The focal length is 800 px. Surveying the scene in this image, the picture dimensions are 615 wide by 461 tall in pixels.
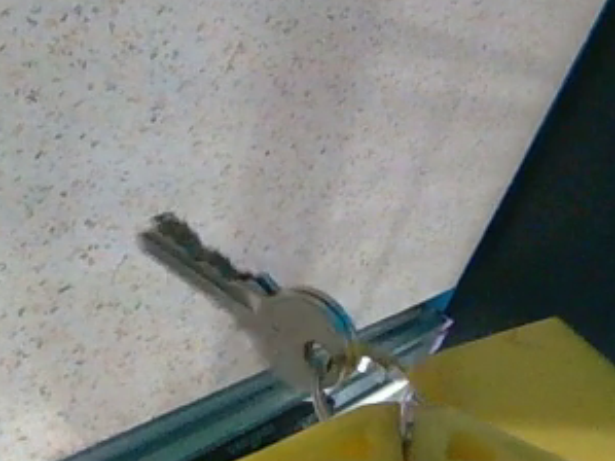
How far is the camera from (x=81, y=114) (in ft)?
0.874

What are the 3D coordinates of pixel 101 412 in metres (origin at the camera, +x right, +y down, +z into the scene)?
(-0.091, 0.081, 0.380)

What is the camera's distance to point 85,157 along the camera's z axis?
28.0 cm

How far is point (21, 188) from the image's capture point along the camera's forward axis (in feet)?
0.874

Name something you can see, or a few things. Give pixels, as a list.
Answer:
- silver key (251,301)

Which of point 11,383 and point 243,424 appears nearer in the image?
point 11,383

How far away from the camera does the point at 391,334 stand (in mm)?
670

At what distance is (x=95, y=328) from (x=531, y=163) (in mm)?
496

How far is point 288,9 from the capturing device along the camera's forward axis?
1.042 feet

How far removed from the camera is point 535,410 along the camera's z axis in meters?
0.119

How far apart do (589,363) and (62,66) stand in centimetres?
18.4

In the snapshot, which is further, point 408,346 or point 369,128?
point 408,346

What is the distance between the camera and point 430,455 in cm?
7.8

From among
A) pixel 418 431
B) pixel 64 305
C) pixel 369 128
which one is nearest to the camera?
pixel 418 431

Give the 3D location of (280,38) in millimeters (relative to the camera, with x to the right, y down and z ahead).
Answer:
(-11, -78, 323)

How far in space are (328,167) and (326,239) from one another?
59mm

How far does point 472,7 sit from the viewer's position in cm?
44.5

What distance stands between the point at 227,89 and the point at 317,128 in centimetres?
7.9
